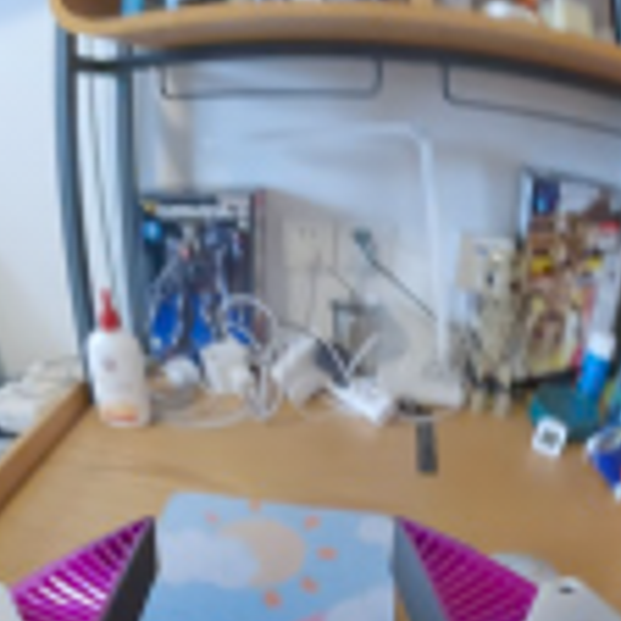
Along the viewing direction, how far away is the point at column 285, row 346, in inches? Tell me briefly.
It's roughly 33.6 inches from the lens.
Between the point at column 418, row 196 and the point at column 546, row 568, what's the distance, in inches? Tell me briefly.
It comes to 22.4 inches.
I wonder if the point at column 74, row 8 is further away from the camera than the point at column 58, row 368.
No
Report the point-to-point distance between the point at column 74, row 8 and the point at column 58, row 368. (in inches) Tell me briefly.
It's about 25.8 inches.
Length of the straight line joining the point at column 47, row 479 and the point at column 13, row 219, in inches? Tell me briefly.
Estimated: 23.1 inches.
Checking: how far is the point at column 47, row 479 from my camera right now, in inches? Tell me briefly.
21.0 inches from the camera.
